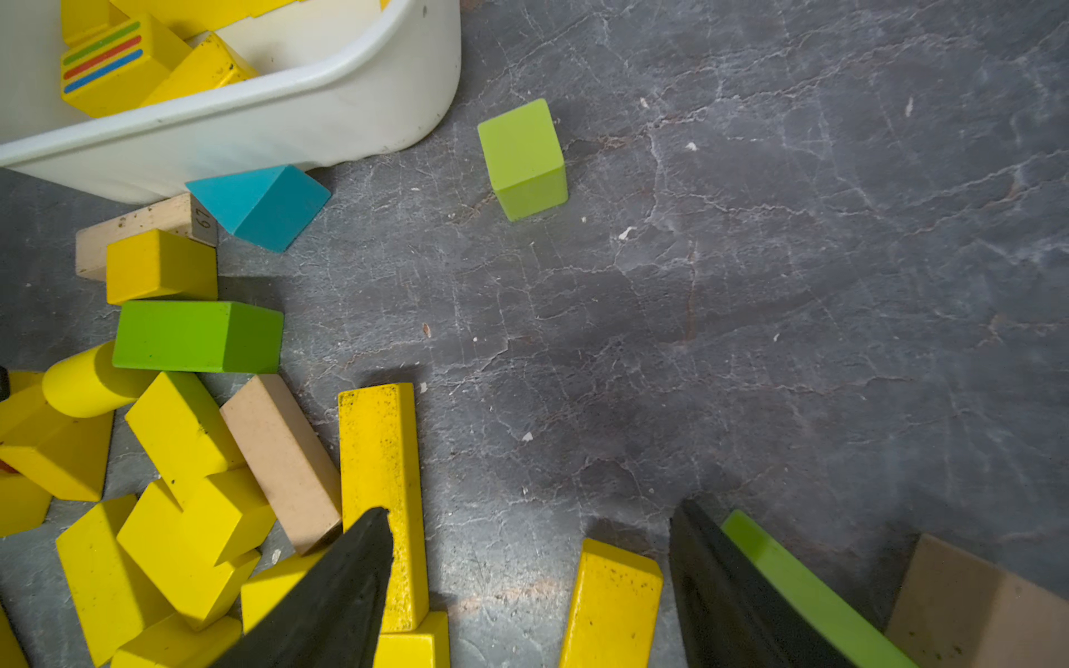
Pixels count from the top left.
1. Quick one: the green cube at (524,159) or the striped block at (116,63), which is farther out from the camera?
striped block
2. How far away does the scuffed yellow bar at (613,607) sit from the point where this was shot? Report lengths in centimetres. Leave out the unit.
13.7
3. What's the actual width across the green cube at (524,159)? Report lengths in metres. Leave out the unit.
0.030
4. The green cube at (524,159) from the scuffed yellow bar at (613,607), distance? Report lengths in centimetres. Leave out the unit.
16.2
